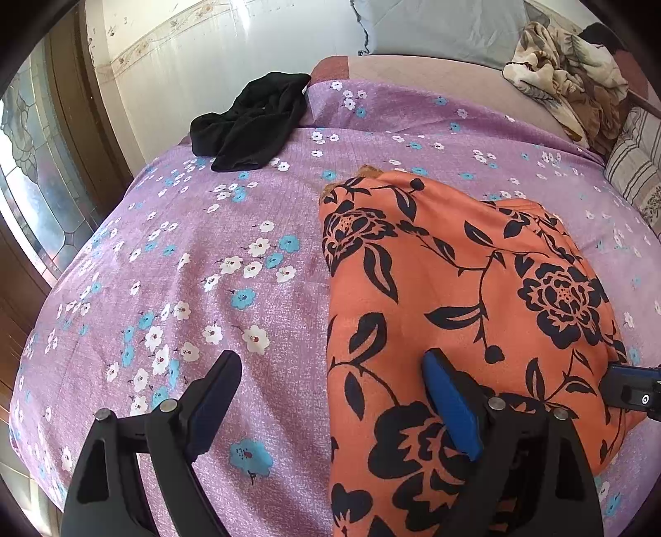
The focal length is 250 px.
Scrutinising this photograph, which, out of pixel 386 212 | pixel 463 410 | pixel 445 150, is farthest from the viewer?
pixel 445 150

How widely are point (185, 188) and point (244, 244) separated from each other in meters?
0.269

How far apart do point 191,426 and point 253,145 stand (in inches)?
18.98

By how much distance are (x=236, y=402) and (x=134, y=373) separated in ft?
0.341

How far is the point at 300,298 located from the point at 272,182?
23.0 cm

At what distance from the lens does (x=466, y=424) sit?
2.59 inches

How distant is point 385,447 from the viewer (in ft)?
0.241

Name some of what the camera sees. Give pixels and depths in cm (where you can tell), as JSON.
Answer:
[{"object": "bunched beige blanket", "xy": [558, 74]}, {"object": "black garment", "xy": [252, 124], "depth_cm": 40.9}, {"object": "purple flowered bedsheet", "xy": [207, 256], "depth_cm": 24.8}, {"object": "striped pillow", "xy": [636, 165]}]

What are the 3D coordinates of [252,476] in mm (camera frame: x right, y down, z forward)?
(-42, 105, 104)

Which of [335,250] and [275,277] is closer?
[335,250]

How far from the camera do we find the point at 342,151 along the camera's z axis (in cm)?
39.0

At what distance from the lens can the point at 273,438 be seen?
123 mm

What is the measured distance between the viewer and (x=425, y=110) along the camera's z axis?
16.23 inches

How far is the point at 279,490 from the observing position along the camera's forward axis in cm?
10.0

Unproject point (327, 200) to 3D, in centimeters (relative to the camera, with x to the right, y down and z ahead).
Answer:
(-0.1, -7.0, 20.6)

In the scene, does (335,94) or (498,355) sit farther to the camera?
(335,94)

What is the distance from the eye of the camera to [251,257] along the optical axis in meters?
0.239

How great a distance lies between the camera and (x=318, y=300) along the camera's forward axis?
7.65 inches
